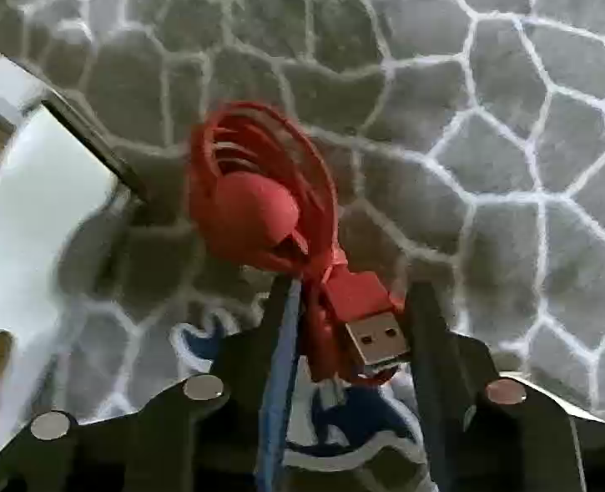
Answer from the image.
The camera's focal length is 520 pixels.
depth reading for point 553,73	6.1 in.
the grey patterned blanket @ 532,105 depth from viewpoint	6.0 in.
